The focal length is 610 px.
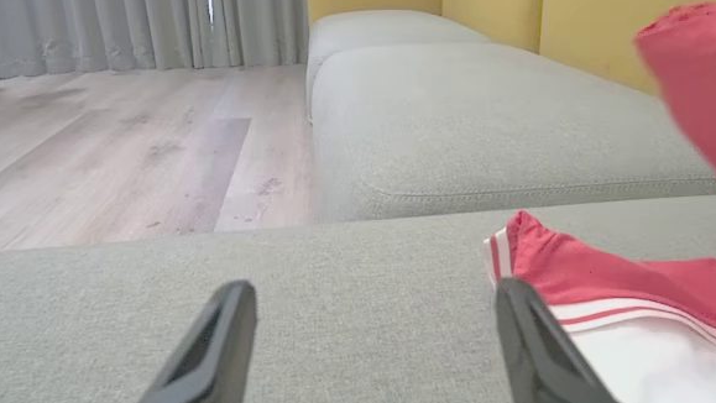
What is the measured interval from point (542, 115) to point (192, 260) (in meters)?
0.542

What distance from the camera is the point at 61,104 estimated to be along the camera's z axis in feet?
9.106

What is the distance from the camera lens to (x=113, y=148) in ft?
6.693

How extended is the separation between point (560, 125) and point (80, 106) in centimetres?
247.4

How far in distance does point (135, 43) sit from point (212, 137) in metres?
1.772

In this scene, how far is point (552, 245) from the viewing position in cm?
29.9

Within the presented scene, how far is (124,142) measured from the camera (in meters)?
2.096

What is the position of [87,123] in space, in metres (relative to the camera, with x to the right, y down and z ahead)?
(-1.054, -0.304, 2.394)

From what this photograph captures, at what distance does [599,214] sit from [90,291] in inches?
14.12

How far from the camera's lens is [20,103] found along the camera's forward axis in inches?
110.19

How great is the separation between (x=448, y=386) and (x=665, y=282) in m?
0.123

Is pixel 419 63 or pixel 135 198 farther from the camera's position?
pixel 135 198

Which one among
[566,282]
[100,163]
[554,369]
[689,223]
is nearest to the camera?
[554,369]

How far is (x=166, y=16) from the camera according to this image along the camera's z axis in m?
3.527

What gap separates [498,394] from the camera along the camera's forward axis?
255mm

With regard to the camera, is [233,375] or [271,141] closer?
[233,375]

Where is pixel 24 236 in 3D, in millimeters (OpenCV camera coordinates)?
(-763, 81, 1384)

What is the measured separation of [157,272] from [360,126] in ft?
1.651

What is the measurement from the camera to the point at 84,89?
3.050 meters

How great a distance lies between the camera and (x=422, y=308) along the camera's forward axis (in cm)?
32.3

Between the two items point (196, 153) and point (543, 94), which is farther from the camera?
point (196, 153)

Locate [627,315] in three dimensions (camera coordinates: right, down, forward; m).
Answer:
(0.126, 0.053, 0.274)

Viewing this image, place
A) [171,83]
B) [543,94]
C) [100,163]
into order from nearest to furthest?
1. [543,94]
2. [100,163]
3. [171,83]
